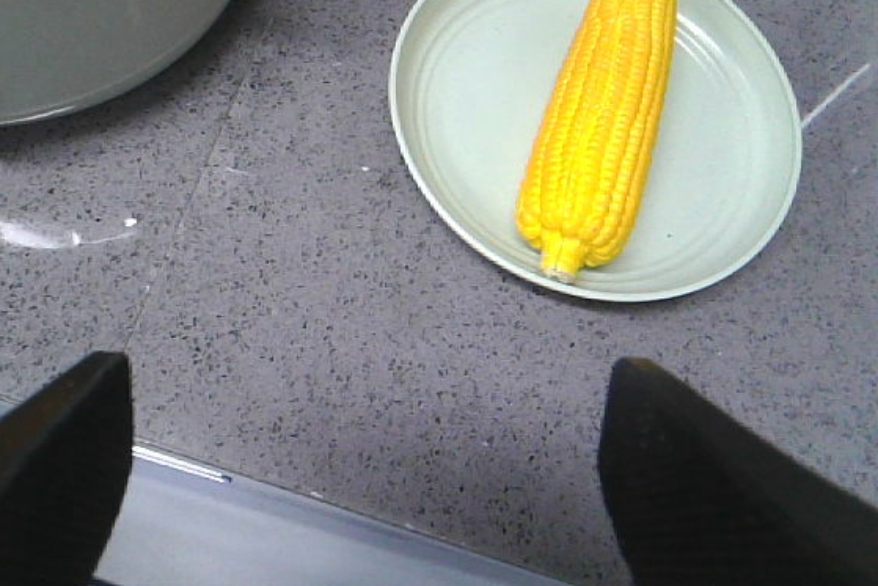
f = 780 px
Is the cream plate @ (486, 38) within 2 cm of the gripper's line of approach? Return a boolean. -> False
